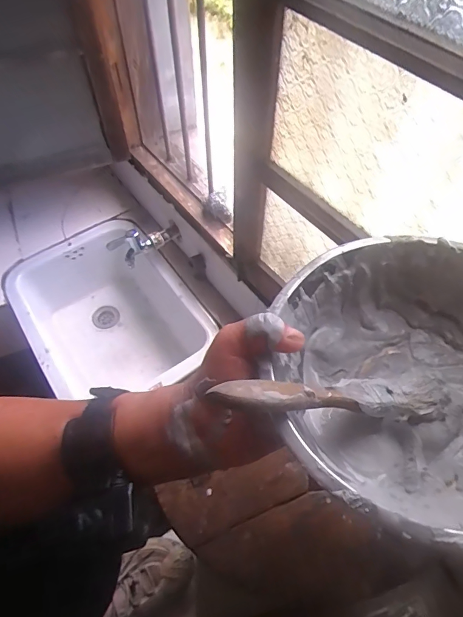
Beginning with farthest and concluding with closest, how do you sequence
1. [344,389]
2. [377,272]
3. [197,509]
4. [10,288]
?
[10,288]
[197,509]
[377,272]
[344,389]

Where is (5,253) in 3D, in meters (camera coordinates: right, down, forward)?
(-0.566, -0.138, 1.019)

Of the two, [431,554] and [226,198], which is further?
[226,198]

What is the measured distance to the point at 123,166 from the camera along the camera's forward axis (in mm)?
1016

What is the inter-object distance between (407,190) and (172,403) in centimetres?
32.9

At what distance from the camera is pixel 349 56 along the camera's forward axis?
0.385 meters

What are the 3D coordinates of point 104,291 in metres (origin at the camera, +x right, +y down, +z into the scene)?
(-0.355, -0.047, 1.143)

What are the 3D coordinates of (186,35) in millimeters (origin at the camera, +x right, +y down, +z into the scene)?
(-99, -606, 905)

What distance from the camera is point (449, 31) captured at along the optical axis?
310mm

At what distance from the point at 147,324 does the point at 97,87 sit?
556 millimetres

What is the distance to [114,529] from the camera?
243mm

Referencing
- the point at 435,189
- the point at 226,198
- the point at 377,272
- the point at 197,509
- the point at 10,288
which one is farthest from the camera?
the point at 10,288

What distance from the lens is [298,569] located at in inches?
13.33

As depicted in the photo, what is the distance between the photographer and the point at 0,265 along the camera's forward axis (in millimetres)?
1018

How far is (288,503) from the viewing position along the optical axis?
0.352m

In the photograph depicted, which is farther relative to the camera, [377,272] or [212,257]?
[212,257]

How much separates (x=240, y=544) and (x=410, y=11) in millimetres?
454

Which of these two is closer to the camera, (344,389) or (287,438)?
(287,438)

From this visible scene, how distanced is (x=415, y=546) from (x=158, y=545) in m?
0.441

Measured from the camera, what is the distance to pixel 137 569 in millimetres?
611

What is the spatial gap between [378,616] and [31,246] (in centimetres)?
101.5

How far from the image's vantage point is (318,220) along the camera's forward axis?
0.527 meters

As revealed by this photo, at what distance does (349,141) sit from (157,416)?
353 mm
